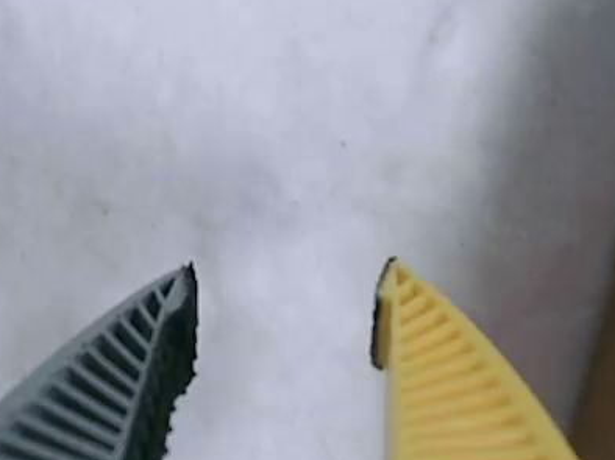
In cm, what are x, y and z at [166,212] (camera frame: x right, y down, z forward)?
(-3.1, -0.4, 15.2)

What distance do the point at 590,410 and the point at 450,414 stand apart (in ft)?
0.216

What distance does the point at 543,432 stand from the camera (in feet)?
0.321

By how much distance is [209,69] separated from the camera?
5.95 inches

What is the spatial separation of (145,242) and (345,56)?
6.0 centimetres

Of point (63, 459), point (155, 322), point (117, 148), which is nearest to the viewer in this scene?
point (63, 459)

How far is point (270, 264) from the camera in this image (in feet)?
0.506

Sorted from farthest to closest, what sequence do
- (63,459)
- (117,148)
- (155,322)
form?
(117,148)
(155,322)
(63,459)

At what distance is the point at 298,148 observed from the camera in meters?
0.153

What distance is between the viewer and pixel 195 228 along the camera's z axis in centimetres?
15.3

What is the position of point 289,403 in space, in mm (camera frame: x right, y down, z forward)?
(-4, 37, 156)

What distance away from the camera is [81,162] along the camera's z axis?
0.150m

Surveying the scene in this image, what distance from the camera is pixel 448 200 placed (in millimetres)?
156

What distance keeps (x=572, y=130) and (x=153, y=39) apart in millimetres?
93

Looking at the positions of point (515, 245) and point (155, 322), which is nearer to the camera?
point (155, 322)

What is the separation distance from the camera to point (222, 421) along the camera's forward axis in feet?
0.509

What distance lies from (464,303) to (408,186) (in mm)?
28

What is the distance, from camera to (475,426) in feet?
0.329

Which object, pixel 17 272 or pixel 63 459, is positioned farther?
pixel 17 272

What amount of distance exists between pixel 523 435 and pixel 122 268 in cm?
8.9

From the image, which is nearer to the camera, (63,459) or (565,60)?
(63,459)

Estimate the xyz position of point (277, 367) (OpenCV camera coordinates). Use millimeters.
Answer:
(-7, 30, 155)

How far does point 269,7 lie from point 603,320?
0.324 ft
